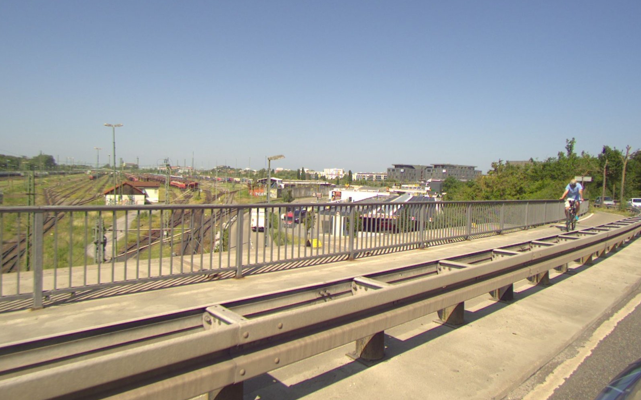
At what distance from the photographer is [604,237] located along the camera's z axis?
25.6ft

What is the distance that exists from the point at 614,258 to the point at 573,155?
2569 inches

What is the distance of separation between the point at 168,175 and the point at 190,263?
14568 millimetres

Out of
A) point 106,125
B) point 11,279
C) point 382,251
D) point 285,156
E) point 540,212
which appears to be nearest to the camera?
point 382,251

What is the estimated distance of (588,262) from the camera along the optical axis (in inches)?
309

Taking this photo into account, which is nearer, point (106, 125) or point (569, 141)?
point (106, 125)

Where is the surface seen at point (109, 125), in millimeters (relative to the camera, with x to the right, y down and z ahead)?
(-13881, -4712, 25403)

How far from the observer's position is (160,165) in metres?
50.5

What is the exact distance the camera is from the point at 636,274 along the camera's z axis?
24.0ft

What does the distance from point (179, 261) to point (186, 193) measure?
12.4 m

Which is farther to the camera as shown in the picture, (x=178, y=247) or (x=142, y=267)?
(x=178, y=247)

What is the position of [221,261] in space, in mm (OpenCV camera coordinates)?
(-10383, 6212, 41616)

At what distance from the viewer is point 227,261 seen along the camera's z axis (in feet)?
131

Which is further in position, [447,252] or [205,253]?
[205,253]

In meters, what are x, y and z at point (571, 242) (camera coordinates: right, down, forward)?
(3.44, 0.56, 5.75)

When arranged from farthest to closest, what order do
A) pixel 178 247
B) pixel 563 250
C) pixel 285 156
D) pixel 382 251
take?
pixel 178 247 > pixel 285 156 > pixel 382 251 > pixel 563 250

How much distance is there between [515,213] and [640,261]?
174 inches

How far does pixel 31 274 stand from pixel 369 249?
33.9m

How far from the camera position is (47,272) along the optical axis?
35152 millimetres

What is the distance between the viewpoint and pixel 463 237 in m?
10.9

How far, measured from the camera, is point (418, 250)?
27.6 feet

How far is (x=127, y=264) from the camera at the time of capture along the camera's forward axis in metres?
41.0

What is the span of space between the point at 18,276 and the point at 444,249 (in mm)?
39081
